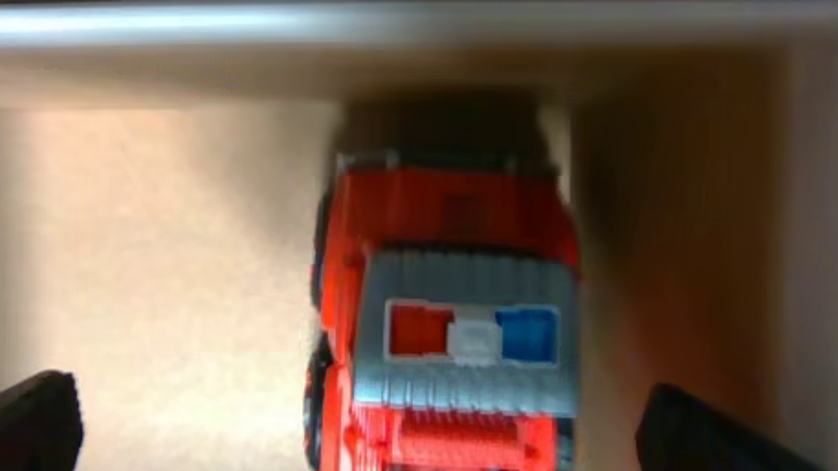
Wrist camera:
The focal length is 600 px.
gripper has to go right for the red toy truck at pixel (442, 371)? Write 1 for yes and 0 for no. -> 1
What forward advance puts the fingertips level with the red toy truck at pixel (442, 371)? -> 0.9cm
